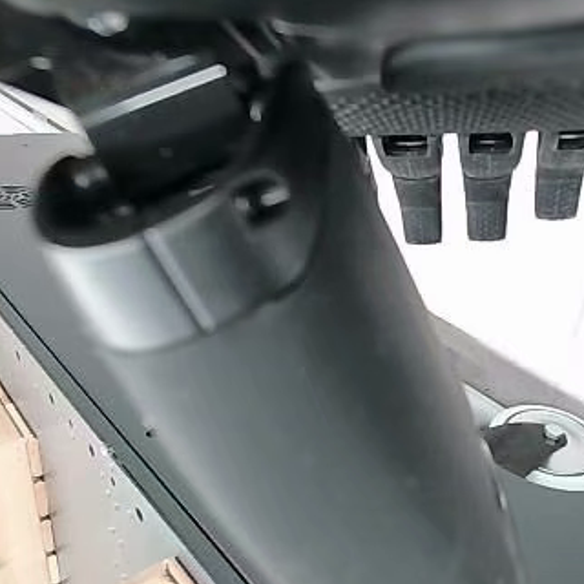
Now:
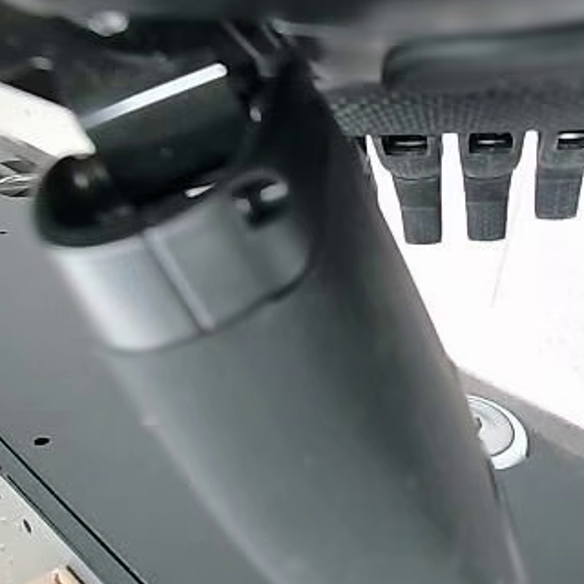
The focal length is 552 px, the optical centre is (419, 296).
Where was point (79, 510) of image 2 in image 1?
[186, 503]
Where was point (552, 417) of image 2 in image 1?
out of view
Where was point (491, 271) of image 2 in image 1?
out of view
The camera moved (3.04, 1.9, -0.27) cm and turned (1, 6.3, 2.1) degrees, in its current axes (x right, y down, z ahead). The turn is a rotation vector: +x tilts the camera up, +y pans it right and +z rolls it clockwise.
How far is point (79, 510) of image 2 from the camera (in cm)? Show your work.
In image 1: (186, 503)
Lens distortion: small
Corrected for the turn = (186, 503) rotated by (-1, -6.3, -2.1) degrees = (117, 536)
Shift in x = 117 - 79 = 38 px
Pixels from centre = 117 - 419 = -302 px
Depth = (focal length · move right - pixels from centre · move ahead) / shift = (552 · 3.04 - (-302) · (-0.27)) / 38 = (1678.08 - 81.54) / 38 = 1596.54 / 38 = 42.0 cm
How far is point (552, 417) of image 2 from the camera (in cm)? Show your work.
In image 1: out of view, so can't triangulate
Depth ≈ 61.3 cm
